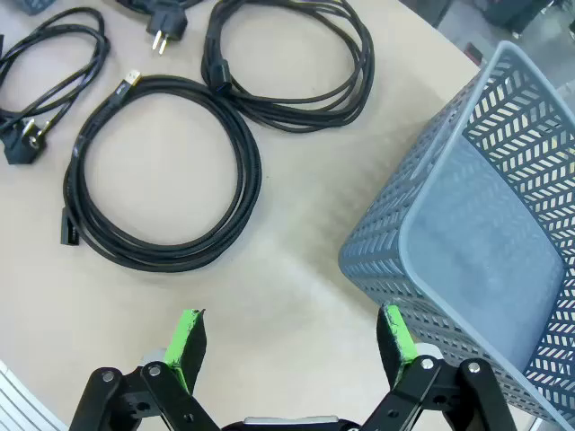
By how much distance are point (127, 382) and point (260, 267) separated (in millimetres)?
171

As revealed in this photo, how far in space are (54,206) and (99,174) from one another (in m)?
0.051

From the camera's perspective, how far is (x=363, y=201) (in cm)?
27.7

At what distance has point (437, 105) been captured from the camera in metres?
0.311

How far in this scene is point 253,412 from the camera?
0.769 feet

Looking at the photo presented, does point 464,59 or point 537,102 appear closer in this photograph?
point 537,102

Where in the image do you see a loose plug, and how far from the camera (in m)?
(163,37), 0.256 m

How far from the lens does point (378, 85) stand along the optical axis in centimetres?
30.1

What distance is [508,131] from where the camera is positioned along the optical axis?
259mm

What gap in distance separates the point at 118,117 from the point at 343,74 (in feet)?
0.710

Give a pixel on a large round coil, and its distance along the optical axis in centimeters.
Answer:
(154, 256), 22.8 centimeters

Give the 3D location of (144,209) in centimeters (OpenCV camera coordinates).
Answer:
(-11.6, -1.0, 24.5)

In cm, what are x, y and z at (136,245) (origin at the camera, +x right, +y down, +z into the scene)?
(-11.5, 1.8, 22.8)

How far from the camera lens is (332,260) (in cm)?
26.5

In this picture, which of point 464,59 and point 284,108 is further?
point 464,59

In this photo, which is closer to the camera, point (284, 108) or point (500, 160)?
point (284, 108)

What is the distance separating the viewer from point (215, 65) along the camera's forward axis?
0.824 ft

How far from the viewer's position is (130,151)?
0.249 metres

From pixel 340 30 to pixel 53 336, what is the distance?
1.310ft
